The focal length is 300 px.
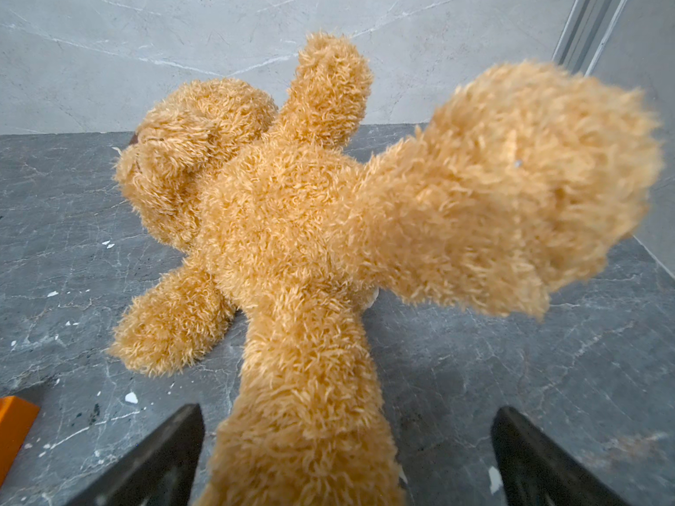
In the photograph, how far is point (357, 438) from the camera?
96 millimetres

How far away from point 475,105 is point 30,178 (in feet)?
1.549

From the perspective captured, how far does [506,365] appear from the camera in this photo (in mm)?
186

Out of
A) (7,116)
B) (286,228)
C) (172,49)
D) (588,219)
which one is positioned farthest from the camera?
(7,116)

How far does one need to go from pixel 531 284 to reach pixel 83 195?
0.406 meters

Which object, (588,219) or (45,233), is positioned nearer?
(588,219)

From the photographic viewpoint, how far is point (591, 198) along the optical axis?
6.1 cm

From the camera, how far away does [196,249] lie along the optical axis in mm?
204

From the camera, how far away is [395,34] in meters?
0.363

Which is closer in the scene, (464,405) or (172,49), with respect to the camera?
(464,405)

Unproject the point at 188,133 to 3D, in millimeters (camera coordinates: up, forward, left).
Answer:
(70, 189, 92)

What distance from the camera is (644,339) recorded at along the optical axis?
189mm

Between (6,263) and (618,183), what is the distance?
394 millimetres

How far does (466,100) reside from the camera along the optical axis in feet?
0.243

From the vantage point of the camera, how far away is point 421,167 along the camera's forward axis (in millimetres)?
85

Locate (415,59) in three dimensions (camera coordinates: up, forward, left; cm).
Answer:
(23.5, 37.7, -10.3)

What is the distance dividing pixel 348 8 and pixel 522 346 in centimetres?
38.2

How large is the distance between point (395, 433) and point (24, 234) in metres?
0.359

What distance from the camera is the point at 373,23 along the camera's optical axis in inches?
14.05

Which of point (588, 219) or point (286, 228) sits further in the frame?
point (286, 228)

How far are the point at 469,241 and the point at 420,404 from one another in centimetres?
12.9

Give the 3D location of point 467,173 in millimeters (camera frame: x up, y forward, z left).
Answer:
(18, 71, -32)

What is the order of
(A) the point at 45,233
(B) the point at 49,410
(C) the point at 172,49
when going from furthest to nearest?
(C) the point at 172,49 → (A) the point at 45,233 → (B) the point at 49,410
